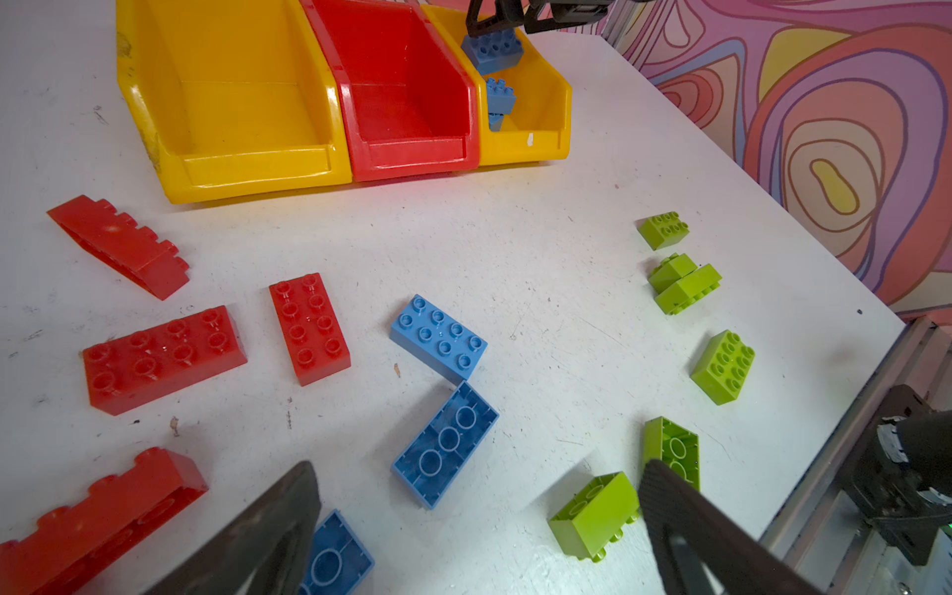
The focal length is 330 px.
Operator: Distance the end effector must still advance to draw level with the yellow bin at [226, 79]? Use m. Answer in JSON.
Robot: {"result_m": 0.313}
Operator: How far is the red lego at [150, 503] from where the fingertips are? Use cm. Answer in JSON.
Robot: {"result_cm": 15.4}
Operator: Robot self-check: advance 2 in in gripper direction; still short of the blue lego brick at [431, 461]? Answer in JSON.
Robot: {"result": true}
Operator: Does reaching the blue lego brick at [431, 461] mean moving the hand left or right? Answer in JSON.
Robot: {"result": "left"}
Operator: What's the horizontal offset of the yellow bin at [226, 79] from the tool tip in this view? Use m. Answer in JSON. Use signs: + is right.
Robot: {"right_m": -0.238}
